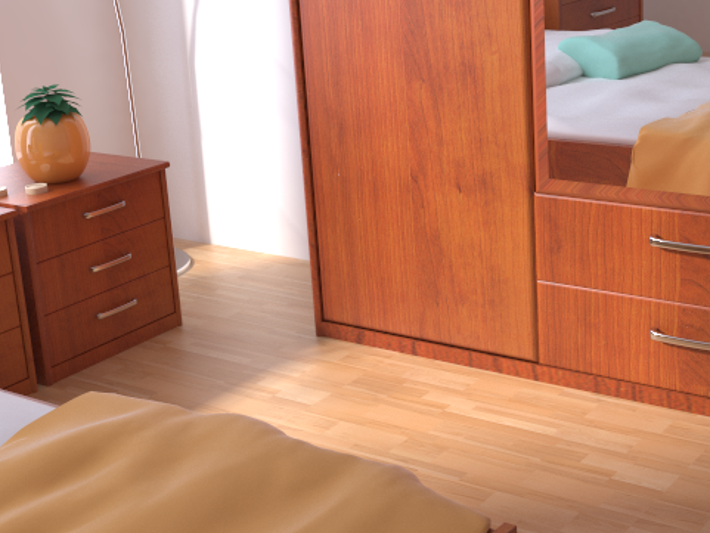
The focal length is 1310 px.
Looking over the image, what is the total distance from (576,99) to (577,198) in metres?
0.21

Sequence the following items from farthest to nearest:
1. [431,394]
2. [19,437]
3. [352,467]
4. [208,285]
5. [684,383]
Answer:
[208,285] → [431,394] → [684,383] → [19,437] → [352,467]

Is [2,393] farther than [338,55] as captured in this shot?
No

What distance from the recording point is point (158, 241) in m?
3.26

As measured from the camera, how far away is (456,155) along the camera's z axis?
282 cm

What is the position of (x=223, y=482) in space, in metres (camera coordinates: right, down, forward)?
(-0.17, 0.29, 1.76)

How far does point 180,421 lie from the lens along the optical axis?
6.46 ft

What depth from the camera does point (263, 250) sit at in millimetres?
3898

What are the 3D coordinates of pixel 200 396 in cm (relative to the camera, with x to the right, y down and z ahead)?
(-34, 28, 292)

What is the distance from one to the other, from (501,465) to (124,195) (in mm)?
1186

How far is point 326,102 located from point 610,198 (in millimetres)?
730

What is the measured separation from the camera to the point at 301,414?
279 cm

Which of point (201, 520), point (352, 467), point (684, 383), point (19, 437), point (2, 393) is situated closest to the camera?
point (201, 520)

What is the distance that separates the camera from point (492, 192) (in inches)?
110

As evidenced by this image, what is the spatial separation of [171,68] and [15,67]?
458 mm

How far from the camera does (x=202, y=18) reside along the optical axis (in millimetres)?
3775

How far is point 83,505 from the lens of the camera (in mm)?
1742

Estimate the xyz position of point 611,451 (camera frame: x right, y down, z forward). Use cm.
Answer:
(50, 36, 252)

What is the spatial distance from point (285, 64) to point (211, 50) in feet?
0.91

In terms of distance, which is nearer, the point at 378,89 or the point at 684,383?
the point at 684,383

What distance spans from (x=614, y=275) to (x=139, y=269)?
3.91ft

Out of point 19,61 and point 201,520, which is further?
point 19,61

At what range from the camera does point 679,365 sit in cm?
264
